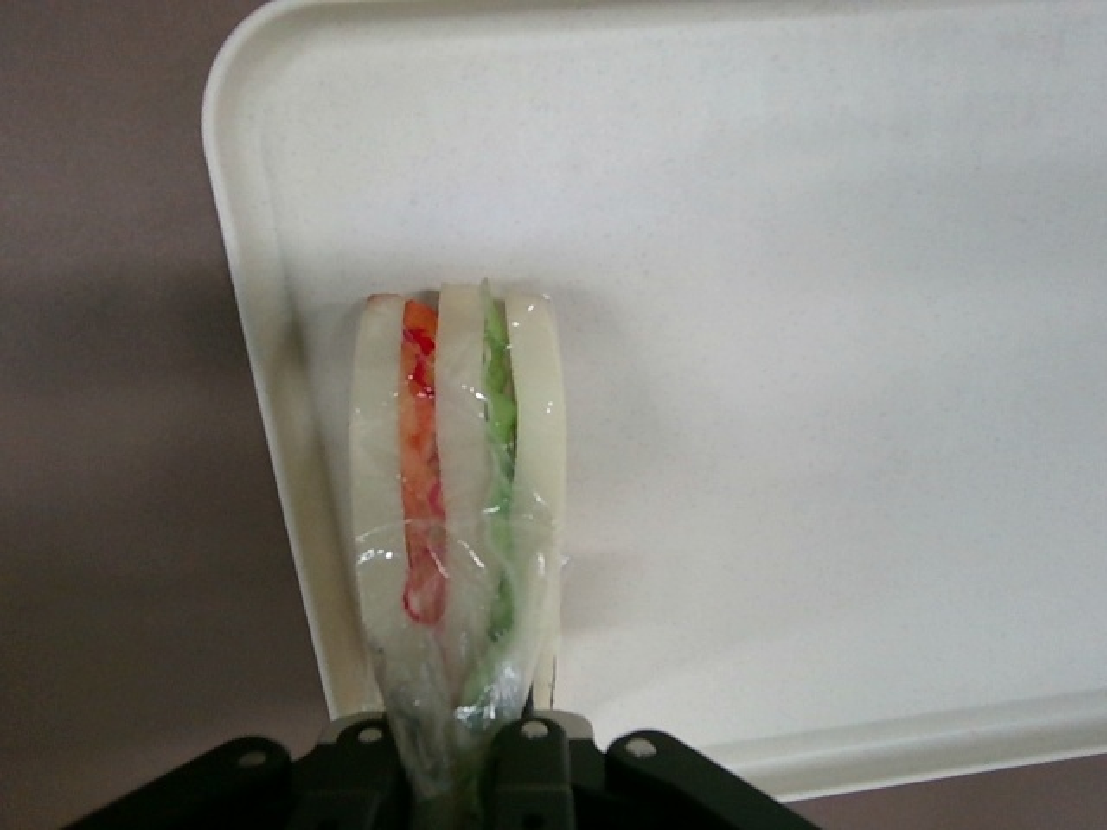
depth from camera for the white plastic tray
About 203 millimeters

